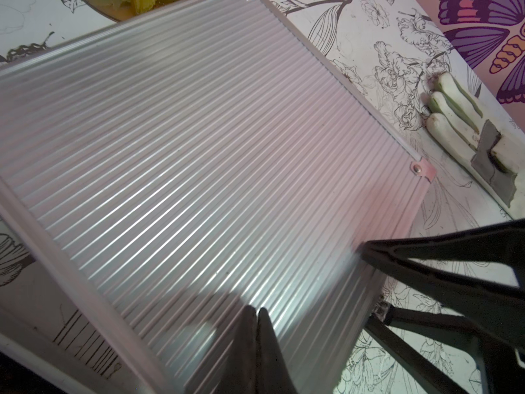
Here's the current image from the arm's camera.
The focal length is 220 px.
The approach depth from the fingertips to the white work glove @ column 500, row 161 is about 237 millimeters.
Relative to the jaws, the side-to-side position of the white work glove @ column 500, row 161 is 347 millimeters right.
